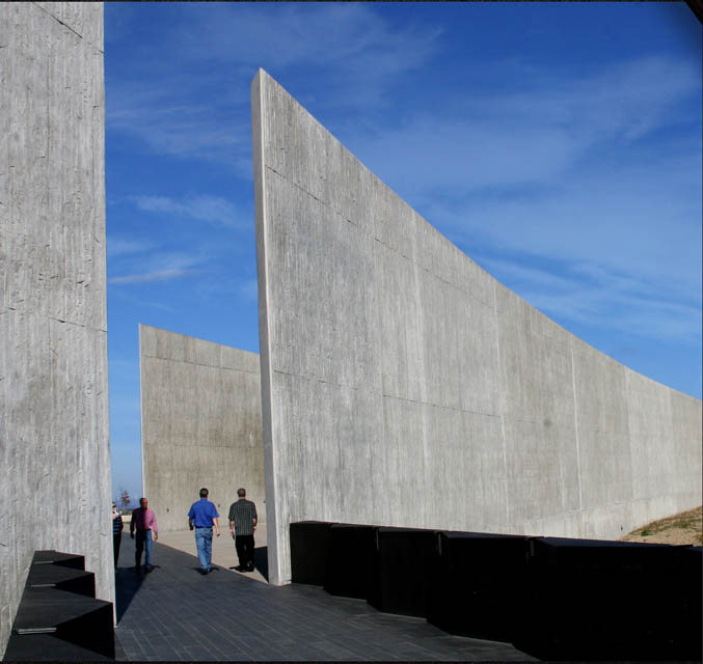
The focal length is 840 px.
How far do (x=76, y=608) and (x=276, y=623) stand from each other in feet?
12.9

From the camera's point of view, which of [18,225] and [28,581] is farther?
[18,225]

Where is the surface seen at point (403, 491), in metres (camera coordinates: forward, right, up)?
(16.30, 1.01, -3.11)

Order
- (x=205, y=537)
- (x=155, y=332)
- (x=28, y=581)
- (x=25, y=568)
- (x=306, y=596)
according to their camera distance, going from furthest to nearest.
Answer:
(x=155, y=332)
(x=205, y=537)
(x=306, y=596)
(x=25, y=568)
(x=28, y=581)

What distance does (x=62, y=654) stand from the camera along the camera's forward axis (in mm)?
4254

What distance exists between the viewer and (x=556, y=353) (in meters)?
29.7

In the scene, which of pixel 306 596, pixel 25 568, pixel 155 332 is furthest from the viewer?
pixel 155 332

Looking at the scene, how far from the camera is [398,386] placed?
16766 millimetres

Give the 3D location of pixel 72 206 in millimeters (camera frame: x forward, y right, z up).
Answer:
(9320, -3116, 1396)

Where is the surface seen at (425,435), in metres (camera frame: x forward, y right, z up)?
(17.80, 1.57, -2.20)

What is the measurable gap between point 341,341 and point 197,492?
47.9 ft

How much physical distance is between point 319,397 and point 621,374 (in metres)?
29.4

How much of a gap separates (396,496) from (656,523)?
29.6 metres

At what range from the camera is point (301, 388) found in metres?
13.2

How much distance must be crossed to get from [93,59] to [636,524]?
34.6m

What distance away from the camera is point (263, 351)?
1253 centimetres

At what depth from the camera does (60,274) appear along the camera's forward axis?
8984mm

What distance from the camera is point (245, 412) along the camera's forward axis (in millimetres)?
30828

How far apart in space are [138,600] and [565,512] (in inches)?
772

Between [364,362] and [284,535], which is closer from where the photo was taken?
[284,535]

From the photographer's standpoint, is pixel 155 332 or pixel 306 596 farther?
pixel 155 332

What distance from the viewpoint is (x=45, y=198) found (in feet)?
29.2

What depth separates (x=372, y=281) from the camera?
53.1 feet
